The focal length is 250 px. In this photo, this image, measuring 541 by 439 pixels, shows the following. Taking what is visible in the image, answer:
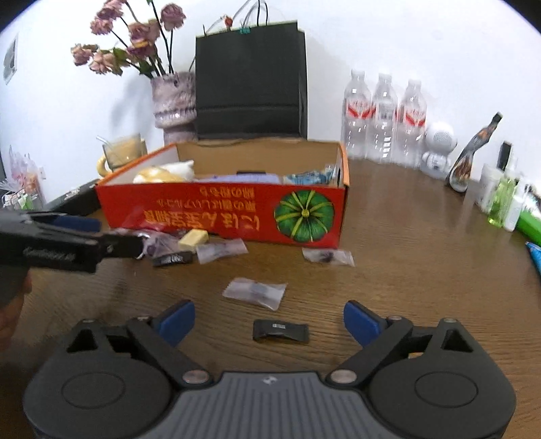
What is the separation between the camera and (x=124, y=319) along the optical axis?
0.185 metres

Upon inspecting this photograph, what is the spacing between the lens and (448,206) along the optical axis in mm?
351

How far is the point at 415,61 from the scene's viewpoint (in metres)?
0.401

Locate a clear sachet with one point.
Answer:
(255,292)

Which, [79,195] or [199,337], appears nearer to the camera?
[199,337]

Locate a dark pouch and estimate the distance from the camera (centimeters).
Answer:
[468,162], 36.8 centimeters

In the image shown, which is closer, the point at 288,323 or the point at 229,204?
the point at 288,323

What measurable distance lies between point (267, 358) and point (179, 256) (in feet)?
0.475

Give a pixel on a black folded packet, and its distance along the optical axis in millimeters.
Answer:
(280, 331), 172 millimeters

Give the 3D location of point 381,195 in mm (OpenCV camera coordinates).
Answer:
(182, -79, 382)

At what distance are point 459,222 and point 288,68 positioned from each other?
429 millimetres

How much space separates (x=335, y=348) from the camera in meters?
0.164

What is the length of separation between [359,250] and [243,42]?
0.495 m

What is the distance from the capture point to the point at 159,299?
205 millimetres

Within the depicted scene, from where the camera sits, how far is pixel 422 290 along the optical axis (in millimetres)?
203

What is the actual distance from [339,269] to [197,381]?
0.654 feet

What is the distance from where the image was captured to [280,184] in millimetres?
226

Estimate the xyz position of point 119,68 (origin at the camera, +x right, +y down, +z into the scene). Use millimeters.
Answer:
(-389, -449, 438)

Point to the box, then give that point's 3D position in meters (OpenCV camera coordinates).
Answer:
(222,212), at (-0.051, -0.032, 0.260)

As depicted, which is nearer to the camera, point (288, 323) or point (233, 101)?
point (288, 323)

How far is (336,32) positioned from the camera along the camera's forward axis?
42.4cm

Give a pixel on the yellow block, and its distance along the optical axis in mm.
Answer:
[192, 238], 267 mm
